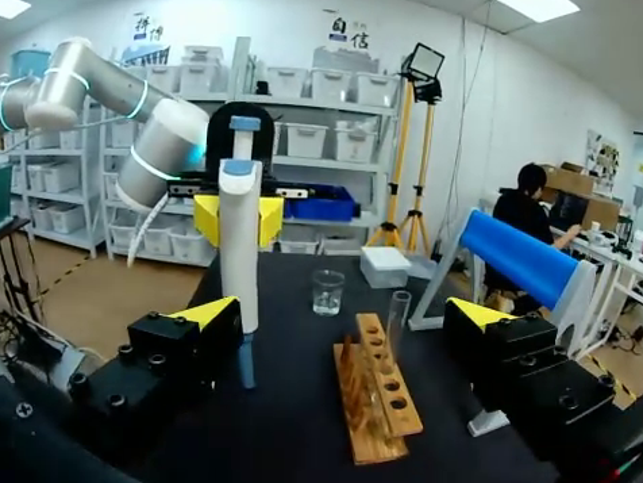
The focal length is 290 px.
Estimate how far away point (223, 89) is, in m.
2.005
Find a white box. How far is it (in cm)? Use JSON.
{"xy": [304, 135], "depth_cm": 191.4}
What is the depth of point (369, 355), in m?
0.355
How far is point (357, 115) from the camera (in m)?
2.225
